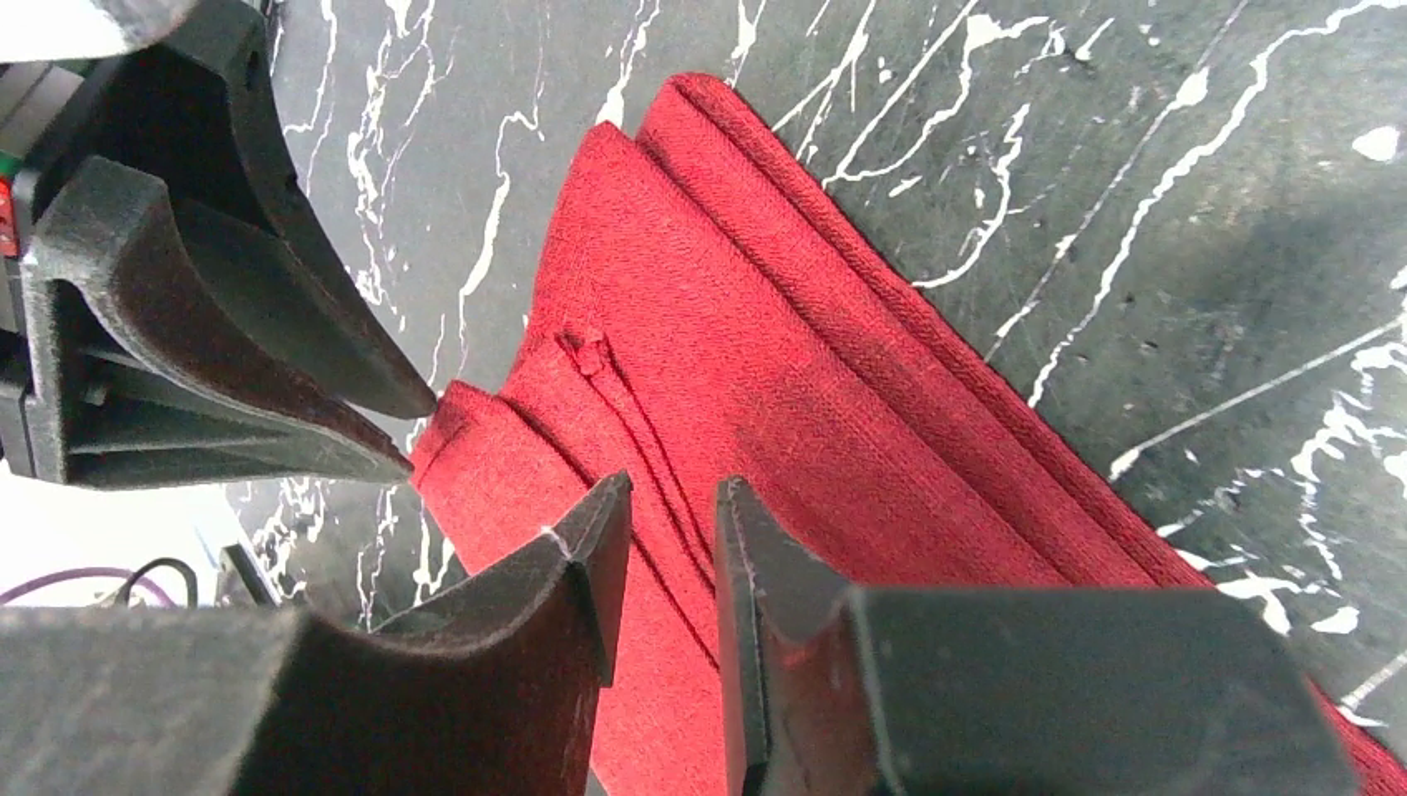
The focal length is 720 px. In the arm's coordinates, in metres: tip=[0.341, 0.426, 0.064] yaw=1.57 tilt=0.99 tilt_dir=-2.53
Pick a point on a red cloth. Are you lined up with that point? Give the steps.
Red cloth: at (740, 352)
Going straight down, the gripper lands at: (768, 463)
Offset right in the image: about -0.007 m
Offset up in the image: about 0.027 m
Image right, in the arm's axes = (cos(yaw), sin(yaw)) = (cos(1.57), sin(1.57)) = (0.001, 1.000)
Image up, in the arm's axes = (-sin(yaw), cos(yaw)) = (-1.000, 0.001)
Move = offset right * image right + offset up * image up = -0.007 * (0.001, 1.000) + 0.027 * (-1.000, 0.001) = (-0.027, -0.007) m
Target = tip + move = (0.341, 0.426) + (-0.027, -0.007) = (0.314, 0.419) m
Distance to move = sqrt((-0.027)^2 + (-0.007)^2) = 0.028 m
Lined up (within 0.02 m)? 0.028 >= 0.02, so no
